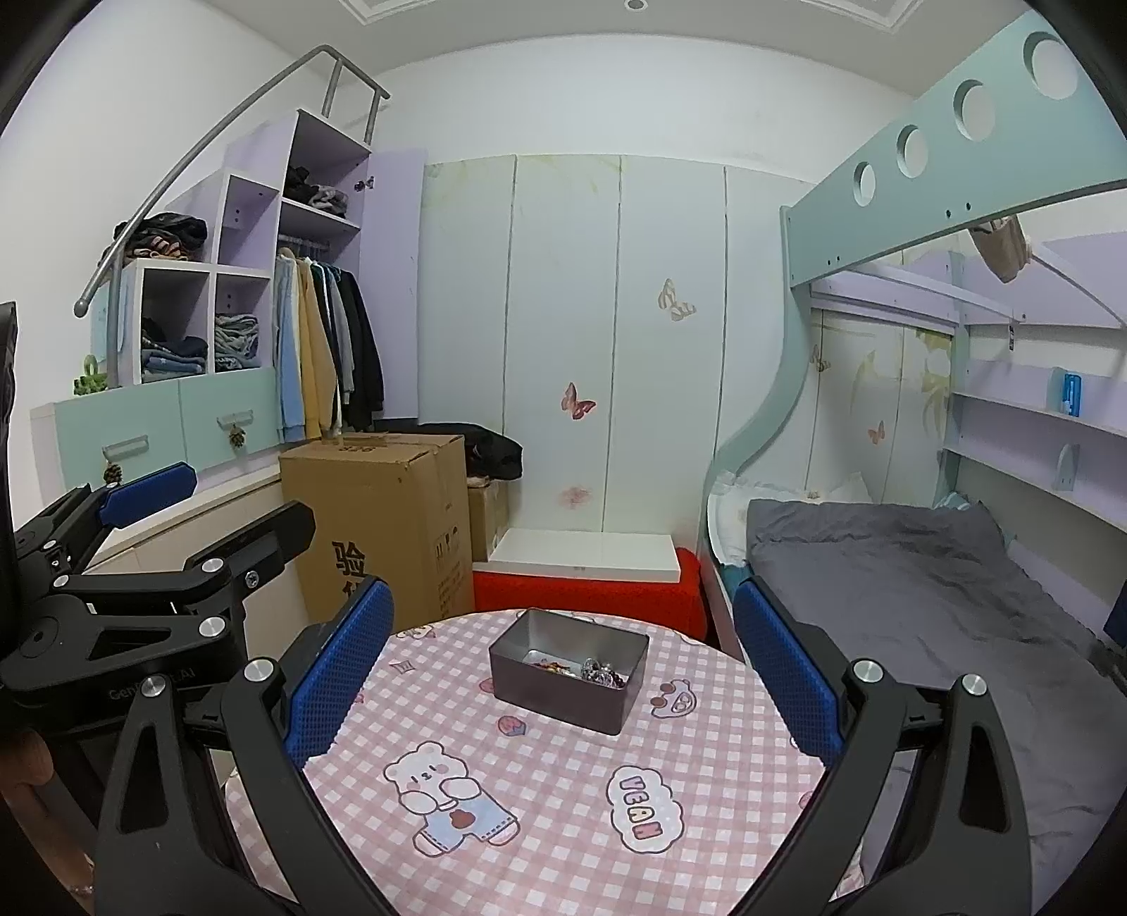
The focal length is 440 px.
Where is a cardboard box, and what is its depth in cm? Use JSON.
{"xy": [487, 500], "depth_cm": 137.1}
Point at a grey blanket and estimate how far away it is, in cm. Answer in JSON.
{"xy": [921, 592], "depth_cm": 81.1}
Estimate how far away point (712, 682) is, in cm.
42.5
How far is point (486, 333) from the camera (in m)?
1.54
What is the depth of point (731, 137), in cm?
124.4
